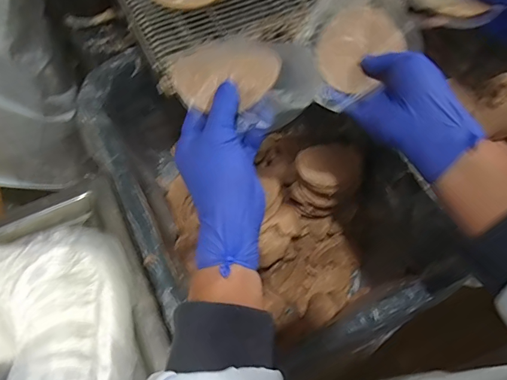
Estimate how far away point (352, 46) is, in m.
0.39
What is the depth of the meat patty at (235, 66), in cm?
33.0
